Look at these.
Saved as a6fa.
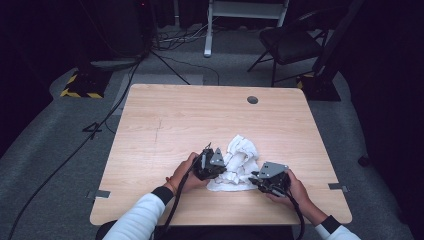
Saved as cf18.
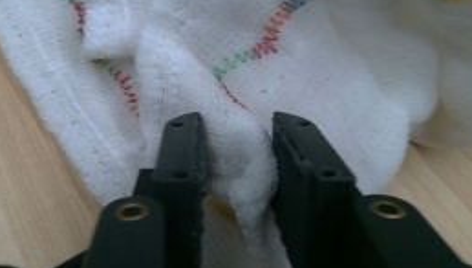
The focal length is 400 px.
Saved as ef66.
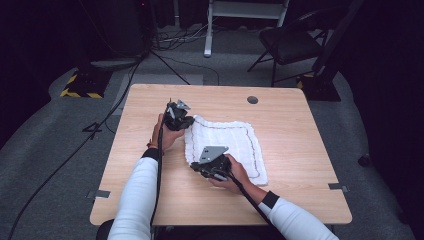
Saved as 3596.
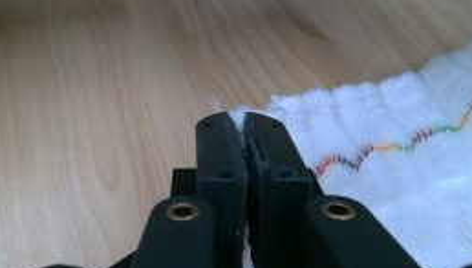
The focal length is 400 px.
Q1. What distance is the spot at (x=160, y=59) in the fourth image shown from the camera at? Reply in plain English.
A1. The range from the camera to the spot at (x=160, y=59) in the fourth image shown is 19.6 centimetres.

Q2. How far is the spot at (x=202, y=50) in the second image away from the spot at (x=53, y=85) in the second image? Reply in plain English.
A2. The Euclidean distance from the spot at (x=202, y=50) in the second image to the spot at (x=53, y=85) in the second image measures 5.0 centimetres.

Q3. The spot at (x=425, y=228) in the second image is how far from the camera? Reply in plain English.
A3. Measured from the camera, the spot at (x=425, y=228) in the second image is 6.5 centimetres away.

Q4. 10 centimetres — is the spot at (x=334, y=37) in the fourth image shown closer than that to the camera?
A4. no

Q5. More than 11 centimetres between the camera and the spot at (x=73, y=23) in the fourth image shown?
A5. yes

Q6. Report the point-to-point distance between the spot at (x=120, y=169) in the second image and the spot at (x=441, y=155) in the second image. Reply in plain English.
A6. The distance of the spot at (x=120, y=169) in the second image from the spot at (x=441, y=155) in the second image is about 11.9 centimetres.

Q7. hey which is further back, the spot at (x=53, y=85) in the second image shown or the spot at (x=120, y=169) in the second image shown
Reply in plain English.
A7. For the spot at (x=53, y=85) in the second image shown versus the spot at (x=120, y=169) in the second image shown, the deeper object is the spot at (x=53, y=85) in the second image shown.

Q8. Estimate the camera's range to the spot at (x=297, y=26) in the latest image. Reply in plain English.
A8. The distance from the camera to the spot at (x=297, y=26) in the latest image comes out to 22.3 centimetres.

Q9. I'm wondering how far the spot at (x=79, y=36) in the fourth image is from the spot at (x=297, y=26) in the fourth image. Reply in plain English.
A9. A straight line from the spot at (x=297, y=26) in the fourth image to the spot at (x=79, y=36) in the fourth image would be 11.8 centimetres long.

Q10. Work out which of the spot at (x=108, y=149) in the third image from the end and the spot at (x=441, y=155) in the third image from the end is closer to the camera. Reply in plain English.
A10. Of the spot at (x=108, y=149) in the third image from the end and the spot at (x=441, y=155) in the third image from the end, the one in front from the camera's view is the spot at (x=108, y=149) in the third image from the end.

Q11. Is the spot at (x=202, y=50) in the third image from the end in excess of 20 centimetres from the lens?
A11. no

